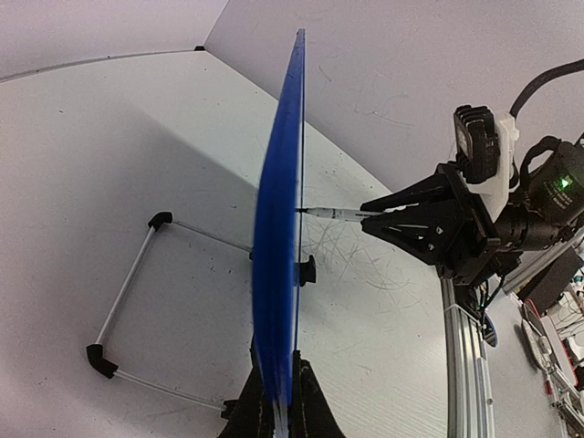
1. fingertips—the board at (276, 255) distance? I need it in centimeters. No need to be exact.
6
